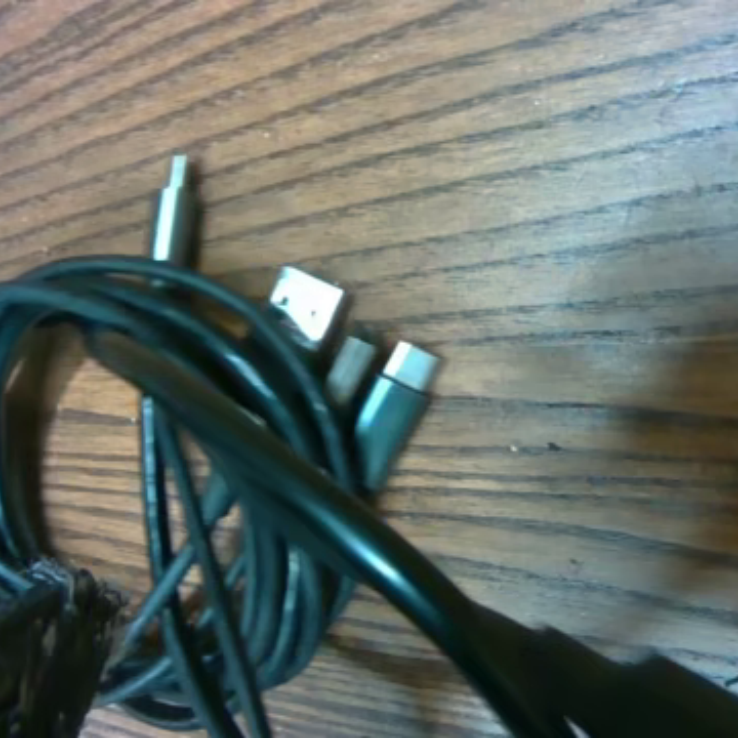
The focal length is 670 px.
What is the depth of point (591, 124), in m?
0.111
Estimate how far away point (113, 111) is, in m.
0.149
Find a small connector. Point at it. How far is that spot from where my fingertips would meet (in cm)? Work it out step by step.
Where the fingertips would meet: at (445, 610), depth ≈ 9.5 cm
Small connector: at (396, 400), depth ≈ 12.3 cm
Ahead = object depth − fingertip depth = 12.3 − 9.5 = 2.8 cm
Right of the fingertips ≈ -0.9 cm
Down from the fingertips ≈ -2.8 cm
Straight-line distance = √(ahead² + right² + down²) = √(2.8² + (-0.9)² + (-2.8)²) = 4.1 cm
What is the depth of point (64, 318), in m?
0.151
